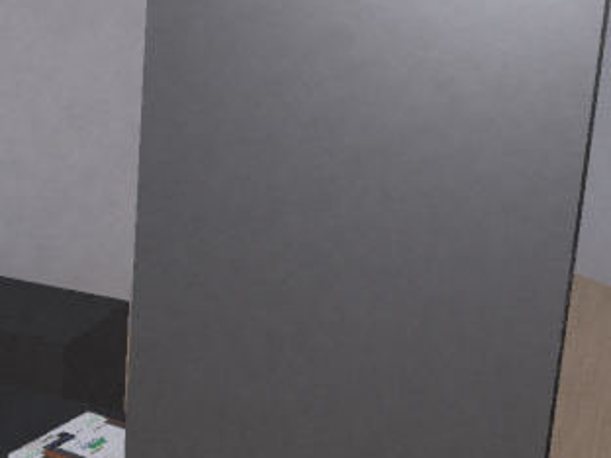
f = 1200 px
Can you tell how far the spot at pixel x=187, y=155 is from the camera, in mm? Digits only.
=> 677
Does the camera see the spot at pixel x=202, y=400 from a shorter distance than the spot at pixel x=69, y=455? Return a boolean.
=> true
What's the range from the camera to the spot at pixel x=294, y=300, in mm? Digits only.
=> 682
